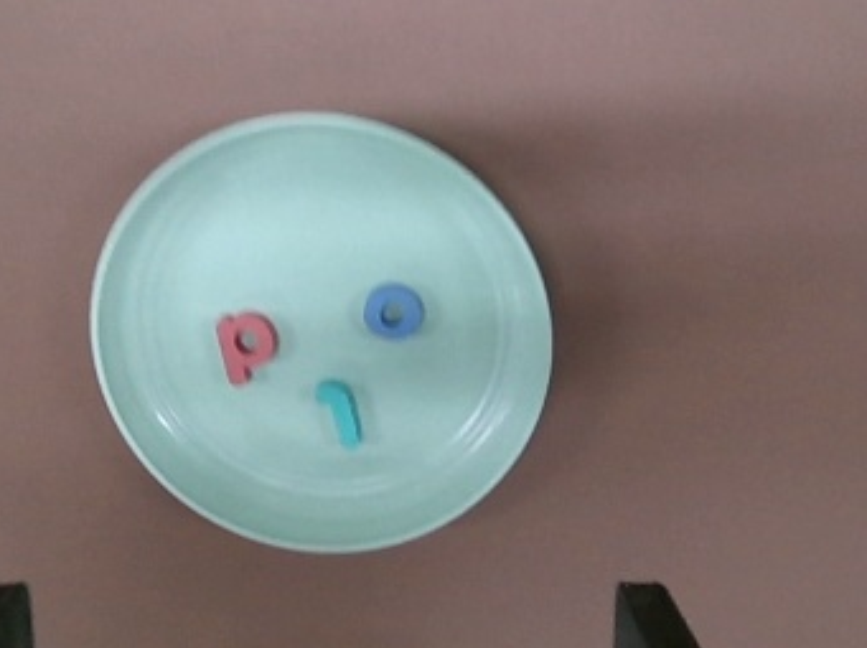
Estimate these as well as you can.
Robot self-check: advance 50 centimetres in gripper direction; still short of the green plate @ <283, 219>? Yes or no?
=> no
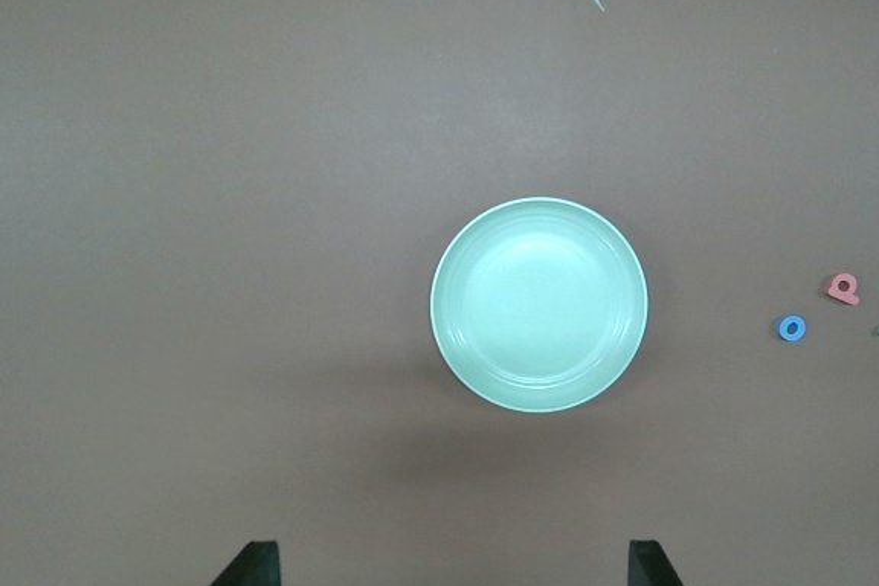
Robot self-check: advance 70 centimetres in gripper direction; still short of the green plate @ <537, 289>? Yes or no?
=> no
